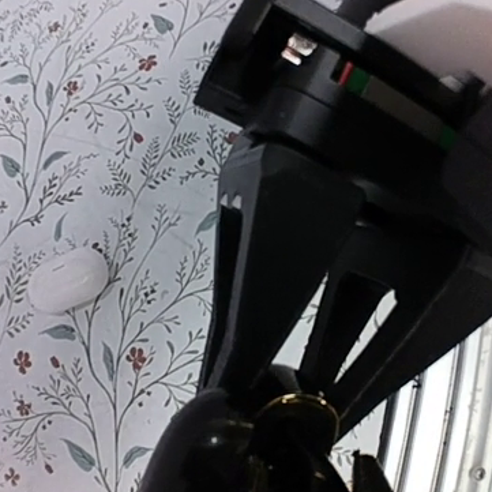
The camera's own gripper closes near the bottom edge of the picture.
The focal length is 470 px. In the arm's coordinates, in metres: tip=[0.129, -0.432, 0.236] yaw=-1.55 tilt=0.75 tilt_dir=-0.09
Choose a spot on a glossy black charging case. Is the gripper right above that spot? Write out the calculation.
Glossy black charging case: pixel (192, 491)
Going straight down, the gripper lands at: (277, 410)
Error right in the image ≈ -0.025 m
Error up in the image ≈ -0.002 m
Image right, in the arm's axes = (cos(yaw), sin(yaw)) = (cos(-1.55), sin(-1.55)) = (0.021, -1.000)
Image up, in the arm's axes = (-sin(yaw), cos(yaw)) = (1.000, 0.021)
Move = error right * image right + error up * image up = -0.025 * (0.021, -1.000) + (-0.002) * (1.000, 0.021) = (-0.003, 0.025) m
New position = tip + move = (0.129, -0.432) + (-0.003, 0.025) = (0.126, -0.407) m
Distance to move = sqrt((-0.003)^2 + 0.025^2) = 0.025 m
Lined up (within 0.02 m)? 0.025 >= 0.02, so no
